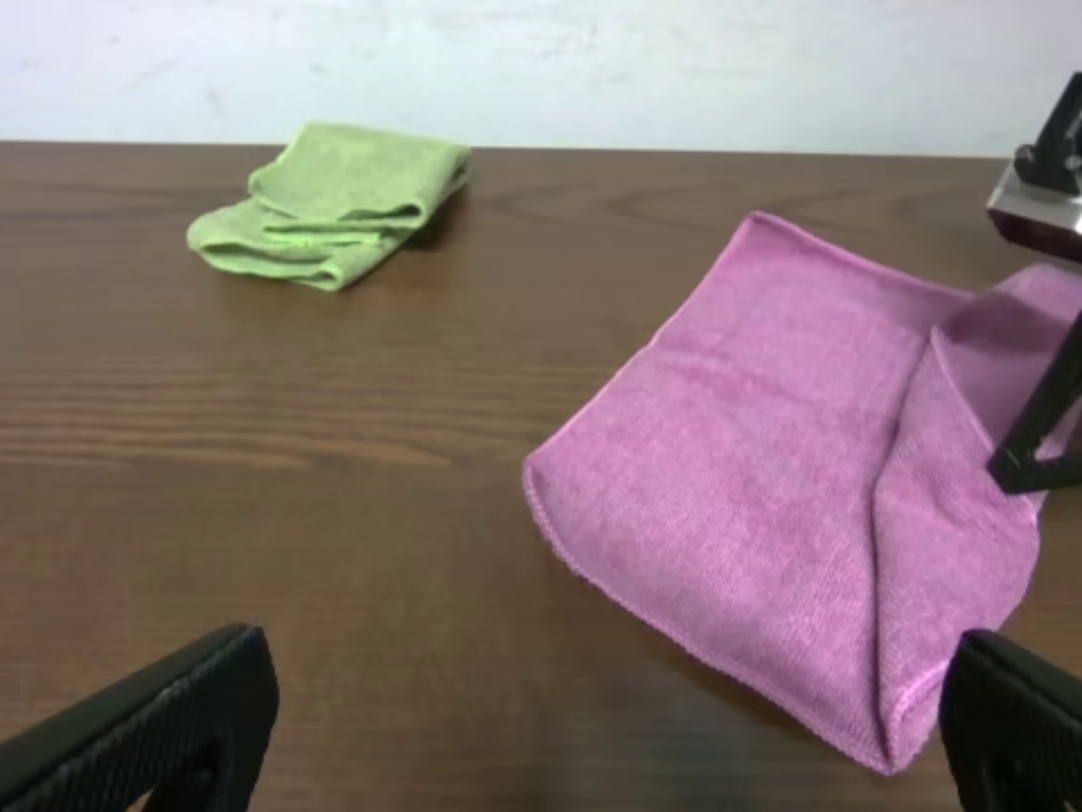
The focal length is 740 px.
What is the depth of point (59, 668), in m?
0.245
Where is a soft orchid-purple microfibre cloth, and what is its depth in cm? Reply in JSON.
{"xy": [765, 495], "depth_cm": 31.8}
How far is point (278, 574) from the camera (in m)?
0.278
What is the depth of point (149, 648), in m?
0.252
